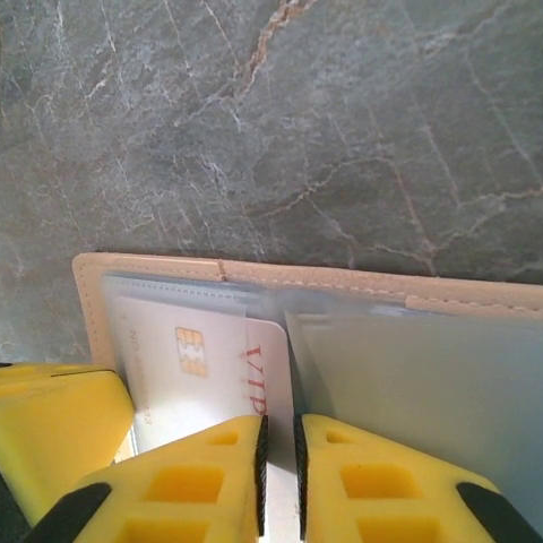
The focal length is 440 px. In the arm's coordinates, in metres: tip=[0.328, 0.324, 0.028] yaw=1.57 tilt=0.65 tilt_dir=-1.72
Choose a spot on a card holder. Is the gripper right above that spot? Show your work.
Card holder: at (368, 289)
Where the gripper would land: (289, 428)
Offset right in the image ≈ 0.013 m
Offset up in the image ≈ 0.034 m
Image right, in the arm's axes = (cos(yaw), sin(yaw)) = (cos(1.57), sin(1.57)) = (0.001, 1.000)
Image up, in the arm's axes = (-sin(yaw), cos(yaw)) = (-1.000, 0.001)
Move = offset right × image right + offset up × image up = 0.013 × (0.001, 1.000) + 0.034 × (-1.000, 0.001) = (-0.034, 0.013) m
New position = tip + move = (0.328, 0.324) + (-0.034, 0.013) = (0.294, 0.337) m
Length of the move = √((-0.034)² + 0.013²) = 0.036 m
Lined up (within 0.02 m)? 0.036 ≥ 0.02, so no
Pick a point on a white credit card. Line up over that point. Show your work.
White credit card: at (198, 373)
Where the gripper would land: (289, 428)
Offset right in the image ≈ -0.028 m
Offset up in the image ≈ 0.003 m
Image right, in the arm's axes = (cos(yaw), sin(yaw)) = (cos(1.57), sin(1.57)) = (0.001, 1.000)
Image up, in the arm's axes = (-sin(yaw), cos(yaw)) = (-1.000, 0.001)
Move = offset right × image right + offset up × image up = -0.028 × (0.001, 1.000) + 0.003 × (-1.000, 0.001) = (-0.003, -0.028) m
New position = tip + move = (0.328, 0.324) + (-0.003, -0.028) = (0.325, 0.296) m
Length of the move = √((-0.003)² + (-0.028)²) = 0.028 m
Lined up already (within 0.02 m)? 0.028 ≥ 0.02, so no
